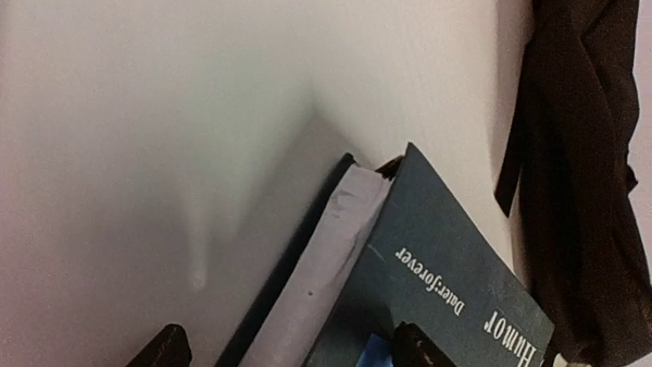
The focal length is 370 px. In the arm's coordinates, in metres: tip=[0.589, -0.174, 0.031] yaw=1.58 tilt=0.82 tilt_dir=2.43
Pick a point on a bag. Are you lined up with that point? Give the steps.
Bag: at (587, 149)
Going straight down, the gripper lands at: (296, 341)
Error right in the image ≈ 0.195 m
Error up in the image ≈ 0.064 m
Image right, in the arm's axes = (cos(yaw), sin(yaw)) = (cos(1.58), sin(1.58)) = (-0.009, 1.000)
Image up, in the arm's axes = (-sin(yaw), cos(yaw)) = (-1.000, -0.009)
Move = error right · image right + error up · image up = 0.195 · (-0.009, 1.000) + 0.064 · (-1.000, -0.009) = (-0.066, 0.194) m
Goal = tip + move = (0.589, -0.174) + (-0.066, 0.194) = (0.523, 0.020) m
Length of the move = √((-0.066)² + 0.194²) = 0.205 m
Lined up (within 0.02 m)? 0.205 ≥ 0.02, so no
